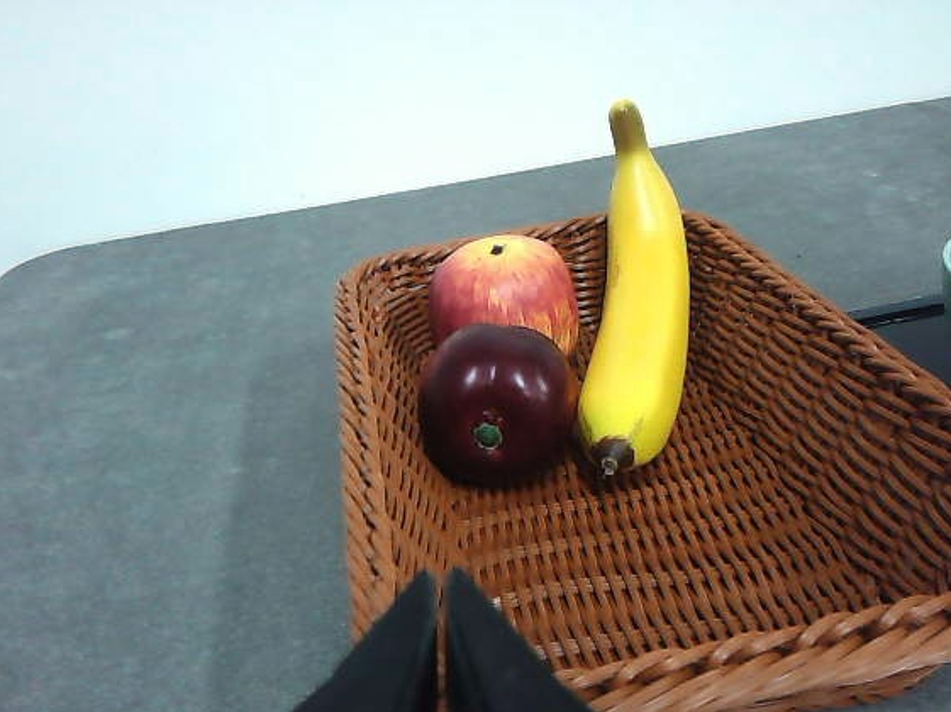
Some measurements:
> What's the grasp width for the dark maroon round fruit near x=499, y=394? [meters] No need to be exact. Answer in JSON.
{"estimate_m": 0.06}
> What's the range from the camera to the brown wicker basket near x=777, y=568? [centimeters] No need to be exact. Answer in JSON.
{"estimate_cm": 26}
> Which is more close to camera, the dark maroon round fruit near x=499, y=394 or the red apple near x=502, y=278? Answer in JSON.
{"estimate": "dark maroon round fruit"}
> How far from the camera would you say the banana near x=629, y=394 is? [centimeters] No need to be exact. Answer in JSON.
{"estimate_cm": 29}
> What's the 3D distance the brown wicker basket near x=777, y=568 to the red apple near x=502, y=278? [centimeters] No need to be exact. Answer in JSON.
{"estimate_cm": 16}
